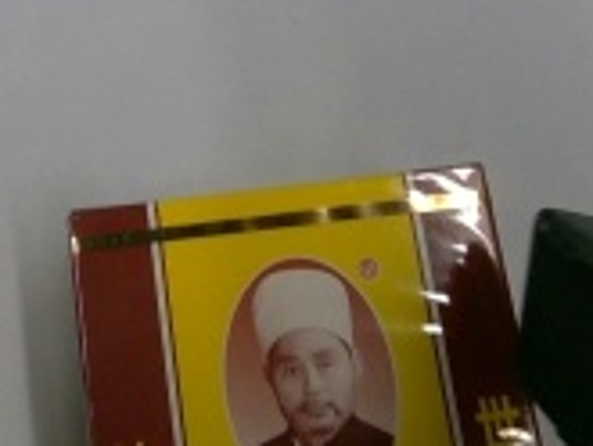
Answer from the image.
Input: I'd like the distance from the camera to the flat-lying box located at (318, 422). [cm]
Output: 10.4 centimeters
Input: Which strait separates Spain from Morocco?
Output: The Strait of Gibraltar separates Spain from Morocco.
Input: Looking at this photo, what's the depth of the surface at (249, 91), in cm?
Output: 13.7 centimeters
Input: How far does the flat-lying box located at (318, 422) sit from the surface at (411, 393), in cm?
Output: 1.3 centimeters
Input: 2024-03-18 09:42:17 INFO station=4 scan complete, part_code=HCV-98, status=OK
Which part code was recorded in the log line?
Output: The recorded part code is HCV-98.
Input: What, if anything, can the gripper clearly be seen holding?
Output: The gripper cannot clearly be seen holding anything in this photo.
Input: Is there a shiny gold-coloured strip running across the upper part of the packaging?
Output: Yes, a shiny gold-coloured strip runs across the upper part of the packaging.
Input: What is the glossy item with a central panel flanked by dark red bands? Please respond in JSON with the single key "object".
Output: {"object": "box"}
